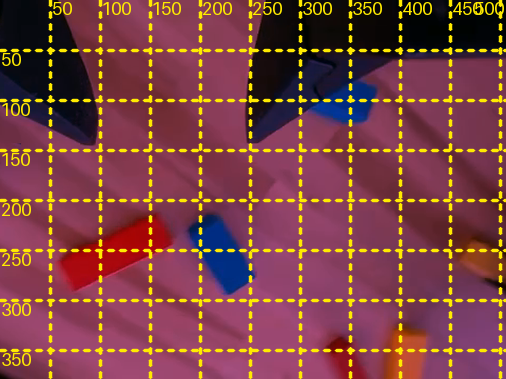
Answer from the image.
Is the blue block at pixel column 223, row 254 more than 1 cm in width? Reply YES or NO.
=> YES
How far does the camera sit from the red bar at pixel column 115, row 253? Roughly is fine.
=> 28 cm
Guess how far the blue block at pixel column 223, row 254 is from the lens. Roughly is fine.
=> 28 cm
